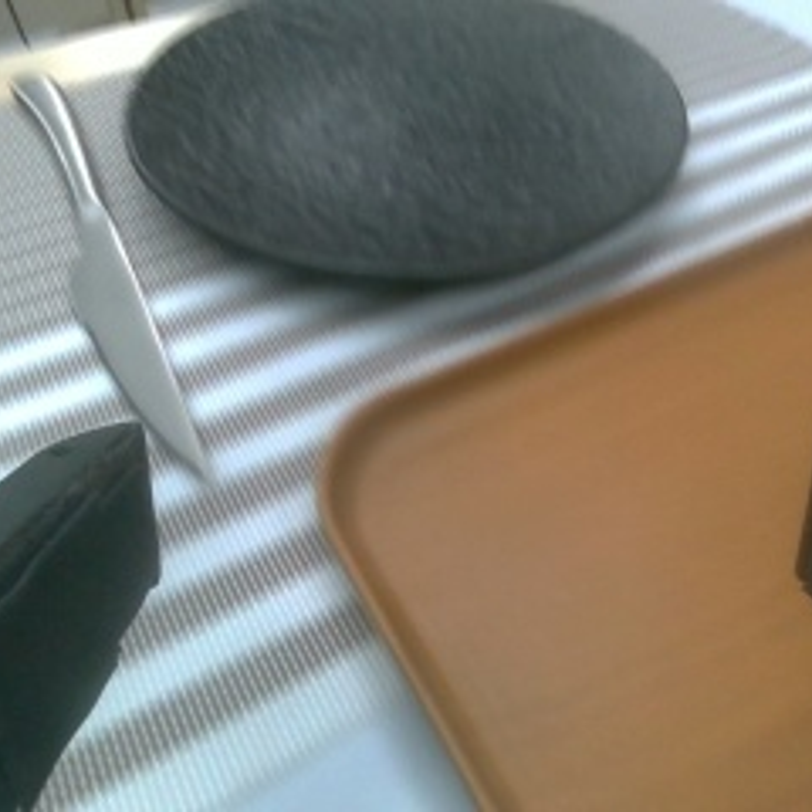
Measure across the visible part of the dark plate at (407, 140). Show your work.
Physical size ≈ 19.7 cm
Edge pixels: (130, 140), (685, 140)
Size in the image = 685 - 130 = 555 px
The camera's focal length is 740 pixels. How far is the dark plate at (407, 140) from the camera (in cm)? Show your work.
Distance = focal length · physical size / size in the image = 740 · 19.7 / 555 = 26.3 cm
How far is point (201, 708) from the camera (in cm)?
15.9
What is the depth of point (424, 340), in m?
0.23
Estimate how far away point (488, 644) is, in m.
0.17
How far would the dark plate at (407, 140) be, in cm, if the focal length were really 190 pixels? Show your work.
Distance = focal length · physical size / size in the image = 190 · 19.7 / 555 = 6.7 cm
